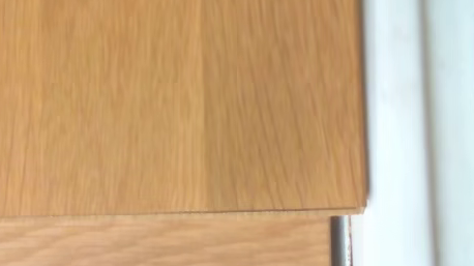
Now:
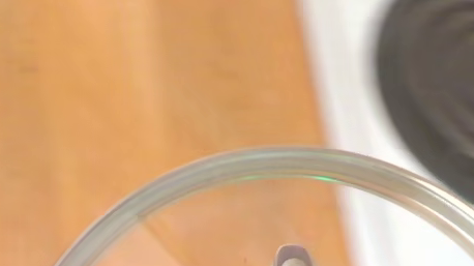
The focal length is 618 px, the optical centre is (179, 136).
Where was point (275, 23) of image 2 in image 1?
out of view
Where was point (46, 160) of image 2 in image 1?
out of view
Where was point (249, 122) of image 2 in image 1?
out of view
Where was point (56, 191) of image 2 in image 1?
out of view
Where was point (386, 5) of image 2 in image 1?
out of view
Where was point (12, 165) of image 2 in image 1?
out of view
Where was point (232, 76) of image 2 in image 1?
out of view
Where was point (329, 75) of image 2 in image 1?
out of view
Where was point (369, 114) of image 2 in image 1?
out of view
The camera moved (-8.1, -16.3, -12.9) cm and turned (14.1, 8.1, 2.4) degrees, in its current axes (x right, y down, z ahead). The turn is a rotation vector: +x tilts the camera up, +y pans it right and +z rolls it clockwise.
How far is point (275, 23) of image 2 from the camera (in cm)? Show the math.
In image 1: out of view, so can't triangulate
Depth by eye ≈ 40.3 cm
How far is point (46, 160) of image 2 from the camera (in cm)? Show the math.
In image 1: out of view, so can't triangulate
Depth by eye ≈ 35.4 cm
